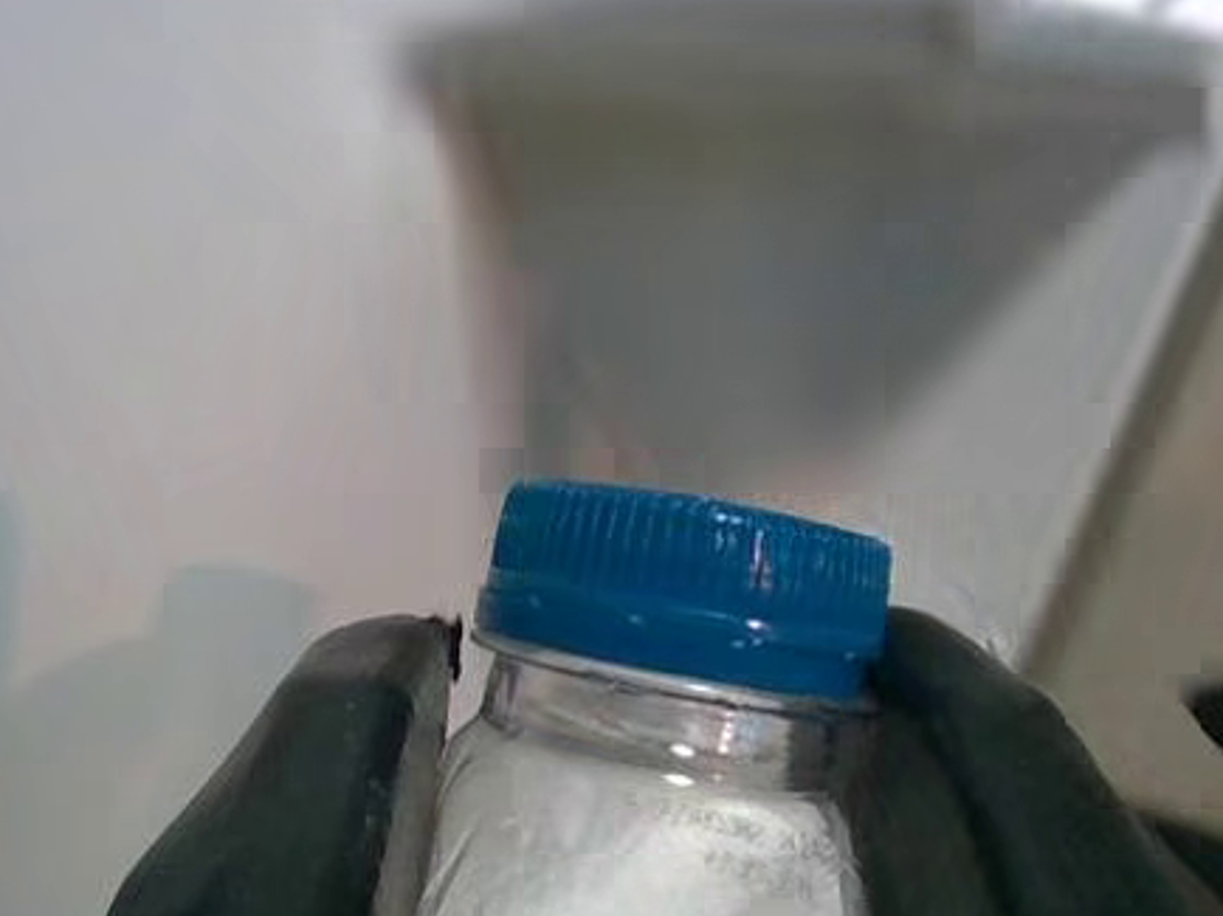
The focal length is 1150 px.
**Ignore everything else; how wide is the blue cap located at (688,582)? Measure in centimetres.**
About 1.3 centimetres

